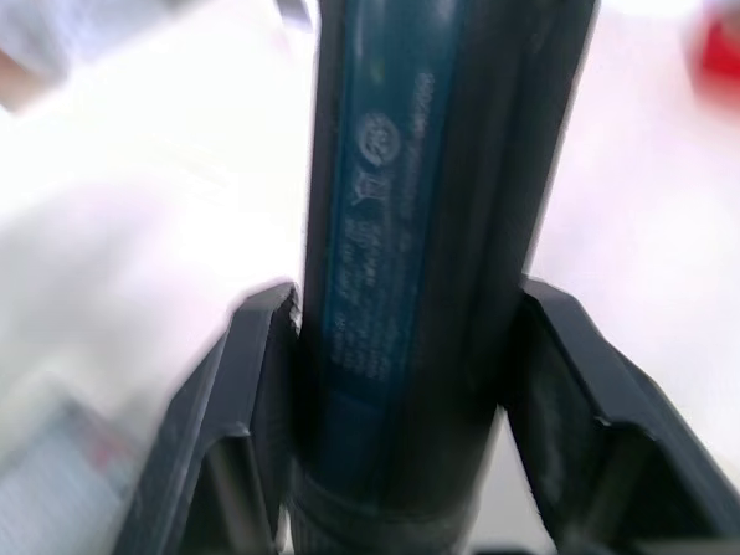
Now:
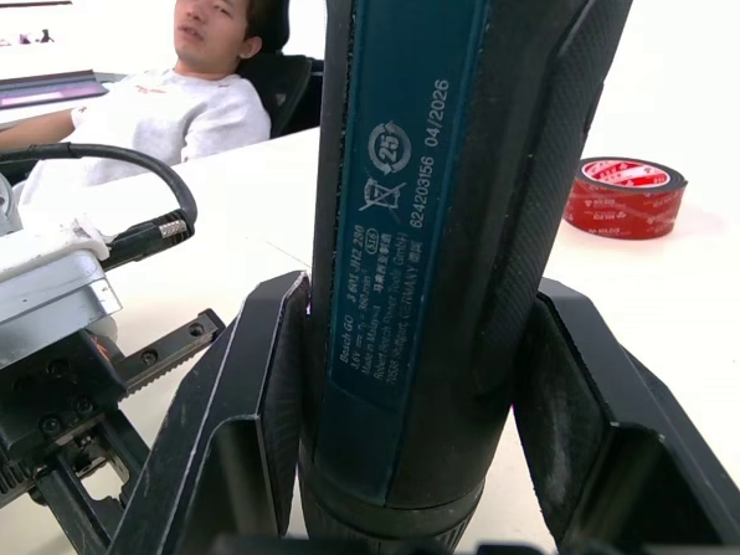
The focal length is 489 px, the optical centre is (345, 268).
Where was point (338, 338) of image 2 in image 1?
on the gripper
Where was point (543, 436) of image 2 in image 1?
on the gripper
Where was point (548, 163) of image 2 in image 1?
on the gripper
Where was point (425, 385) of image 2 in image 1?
on the gripper
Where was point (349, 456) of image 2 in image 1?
on the gripper
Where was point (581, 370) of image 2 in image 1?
on the gripper
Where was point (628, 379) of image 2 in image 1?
on the gripper
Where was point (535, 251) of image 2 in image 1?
on the gripper
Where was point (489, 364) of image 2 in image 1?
on the gripper
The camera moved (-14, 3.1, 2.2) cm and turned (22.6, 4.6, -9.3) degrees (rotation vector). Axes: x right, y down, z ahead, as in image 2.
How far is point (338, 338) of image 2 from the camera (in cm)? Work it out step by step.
Match in image 1: it moves with the camera, so can't triangulate
Depth by eye ≈ 7.1 cm
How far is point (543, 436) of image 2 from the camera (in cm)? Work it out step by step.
Match in image 1: it moves with the camera, so can't triangulate
Depth by eye ≈ 6.8 cm
